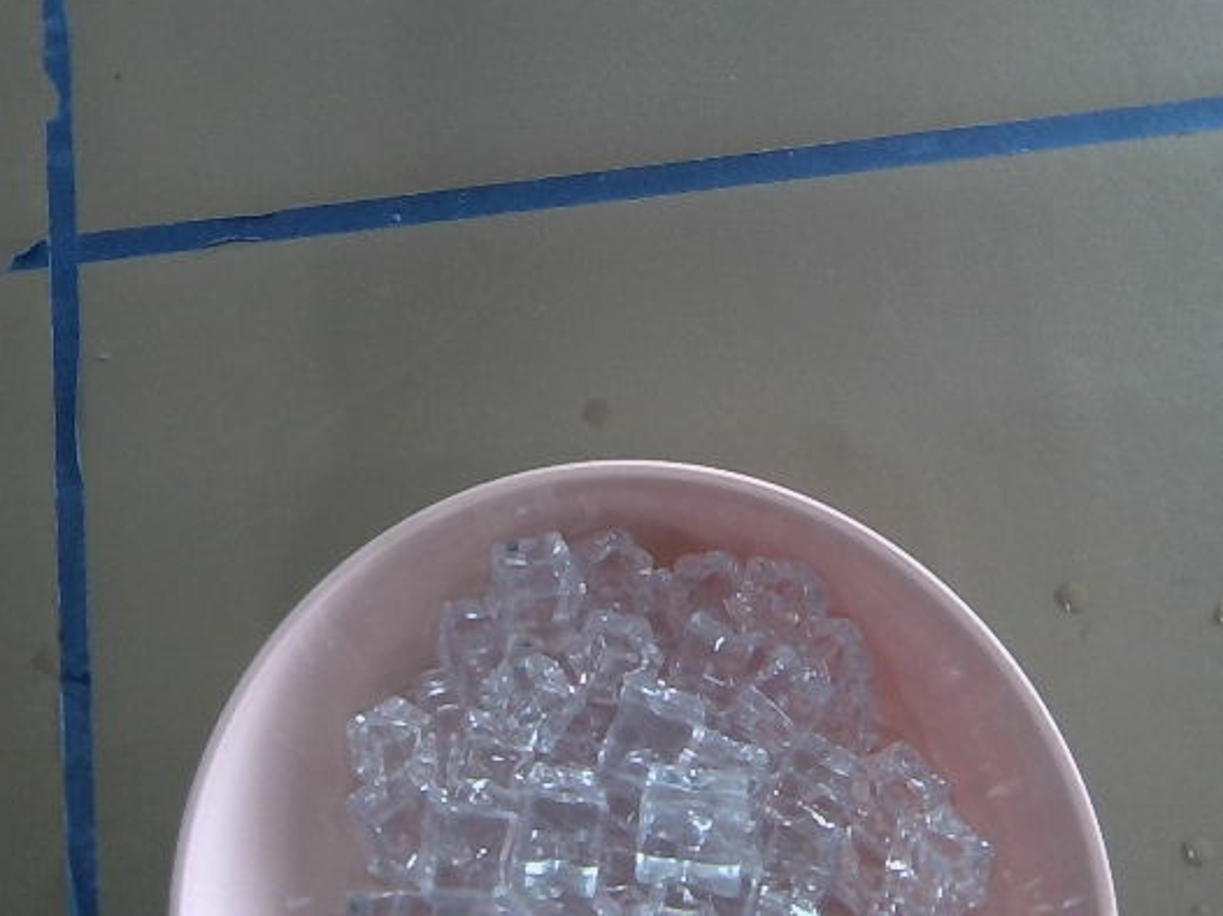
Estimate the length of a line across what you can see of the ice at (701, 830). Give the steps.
Real span ≈ 3.0 cm
Edges: (641, 825), (754, 835)
Span in pixels = √((754 − 641)² + (835 − 825)²) = 113 px
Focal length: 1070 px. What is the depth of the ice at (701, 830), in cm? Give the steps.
Depth = focal length × real span ÷ span in pixels = 1070 × 3.0 ÷ 113 = 28.4 cm
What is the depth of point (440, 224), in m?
0.351
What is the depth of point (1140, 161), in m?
0.334
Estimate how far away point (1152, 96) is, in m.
0.336
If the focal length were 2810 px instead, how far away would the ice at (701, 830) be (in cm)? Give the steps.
Depth = focal length × real span ÷ span in pixels = 2810 × 3.0 ÷ 113 = 74.6 cm
